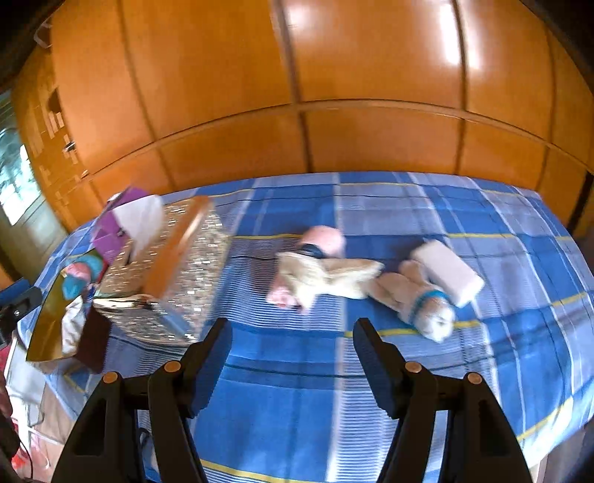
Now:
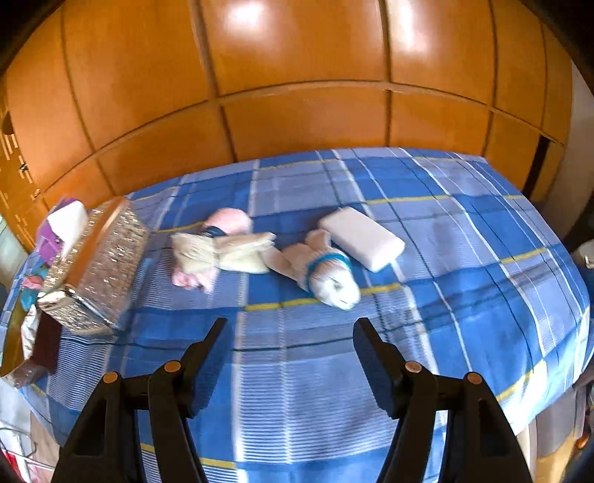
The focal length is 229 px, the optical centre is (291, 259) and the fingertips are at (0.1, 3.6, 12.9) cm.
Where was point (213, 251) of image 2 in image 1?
[325, 276]
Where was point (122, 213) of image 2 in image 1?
[206, 216]
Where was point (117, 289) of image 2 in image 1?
[201, 300]
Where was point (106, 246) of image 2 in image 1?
[192, 253]
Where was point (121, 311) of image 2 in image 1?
[202, 324]
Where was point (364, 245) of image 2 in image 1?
[453, 282]
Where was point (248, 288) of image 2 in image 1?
[347, 313]
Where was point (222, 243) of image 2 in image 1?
[333, 268]
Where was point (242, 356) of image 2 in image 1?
[344, 383]
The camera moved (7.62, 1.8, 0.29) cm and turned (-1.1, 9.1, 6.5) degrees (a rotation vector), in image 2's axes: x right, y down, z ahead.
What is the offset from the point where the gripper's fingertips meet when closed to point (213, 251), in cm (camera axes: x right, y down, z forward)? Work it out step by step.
In image 1: (325, 276)
Lens distortion: small
Corrected for the turn = (325, 276) rotated by (1.1, -9.1, -6.5) degrees = (290, 270)
Parallax in x = 290 - 213 = 77 px
Pixels from centre = 290 - 291 = -1 px
Depth = (focal length · move right - pixels from centre · move ahead) / parallax = (229 · 7.62 - (-1) · 0.29) / 77 = (1744.98 - (-0.29)) / 77 = 1745.27 / 77 = 22.7 cm
Right of the camera ≈ -8.0 cm
Down from the camera ≈ -0.8 cm
From the fingertips = (right, down, depth) - fingertips = (-8.0, -0.8, 22.7) - (0.1, 3.6, 12.9) = (-8.1, -4.4, 9.8) cm
Between the fingers? no
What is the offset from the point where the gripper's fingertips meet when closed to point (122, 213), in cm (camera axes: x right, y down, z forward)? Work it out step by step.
In image 1: (206, 216)
Lens distortion: too large to triangulate
Depth by eye ≈ 23.7 cm
Right of the camera ≈ -22.4 cm
Down from the camera ≈ -6.1 cm
From the fingertips = (right, down, depth) - fingertips = (-22.4, -6.1, 23.7) - (0.1, 3.6, 12.9) = (-22.5, -9.7, 10.8) cm
Between the fingers? no
